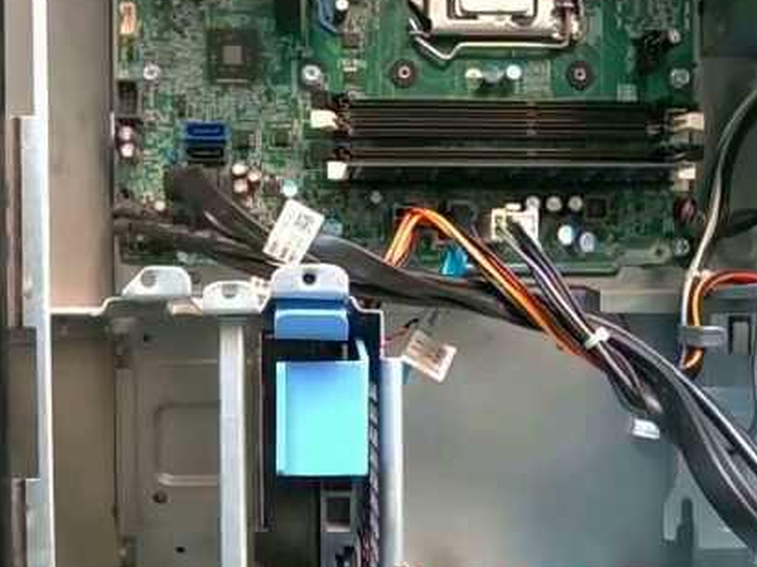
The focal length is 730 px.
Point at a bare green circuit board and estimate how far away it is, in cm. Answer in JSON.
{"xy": [203, 54], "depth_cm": 30.1}
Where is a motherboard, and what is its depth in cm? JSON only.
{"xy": [363, 50], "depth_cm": 30.3}
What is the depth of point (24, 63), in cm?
15.0
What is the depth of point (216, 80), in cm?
30.1
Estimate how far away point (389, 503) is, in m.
0.176
